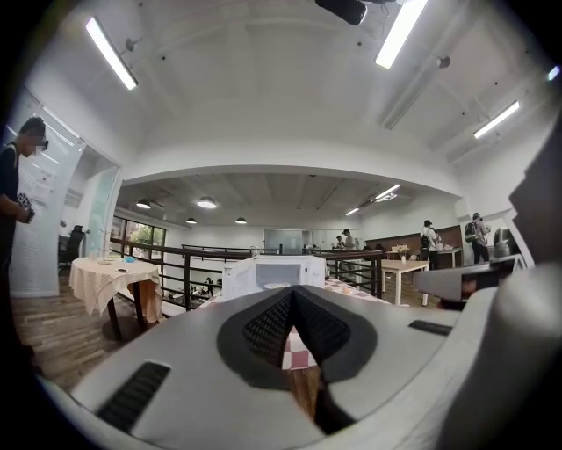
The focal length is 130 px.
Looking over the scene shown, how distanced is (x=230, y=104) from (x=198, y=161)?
3.656 ft

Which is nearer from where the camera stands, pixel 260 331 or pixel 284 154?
pixel 260 331

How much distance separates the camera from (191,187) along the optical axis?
11.750 ft

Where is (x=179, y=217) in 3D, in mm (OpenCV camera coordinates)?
(-4494, -148, 4569)

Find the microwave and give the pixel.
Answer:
[275, 275]

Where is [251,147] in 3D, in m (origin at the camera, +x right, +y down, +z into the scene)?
(-0.522, -1.050, 1.701)

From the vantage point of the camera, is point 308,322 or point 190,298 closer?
point 308,322

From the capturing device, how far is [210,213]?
482.5 cm

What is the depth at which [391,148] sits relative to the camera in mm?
1833

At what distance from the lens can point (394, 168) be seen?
5.813 feet

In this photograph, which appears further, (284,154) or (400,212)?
(400,212)

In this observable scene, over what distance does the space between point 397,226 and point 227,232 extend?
256.83 inches

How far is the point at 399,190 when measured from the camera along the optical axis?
11.292ft

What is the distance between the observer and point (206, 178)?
327.6 centimetres

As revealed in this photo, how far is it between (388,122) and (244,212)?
499.5 cm

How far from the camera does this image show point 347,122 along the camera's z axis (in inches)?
70.55

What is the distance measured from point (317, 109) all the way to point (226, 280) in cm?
250.0

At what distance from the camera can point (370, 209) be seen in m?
5.17
